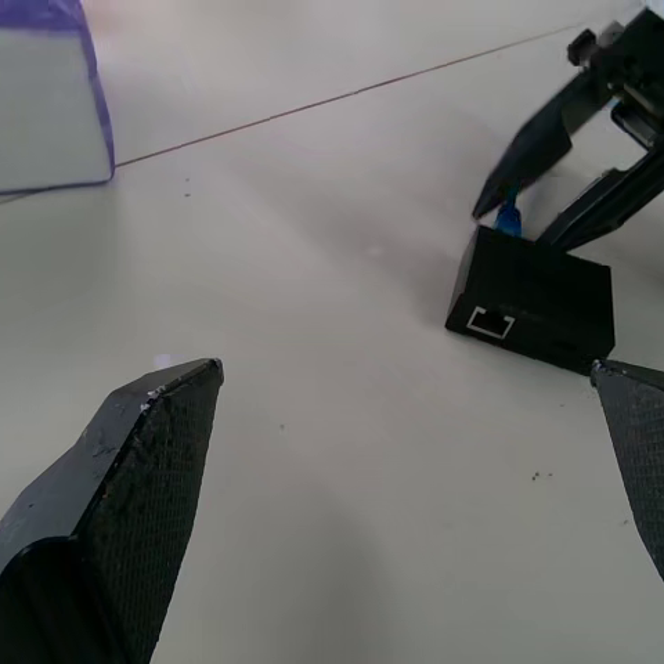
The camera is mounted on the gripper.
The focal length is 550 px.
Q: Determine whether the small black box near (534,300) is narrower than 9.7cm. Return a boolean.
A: true
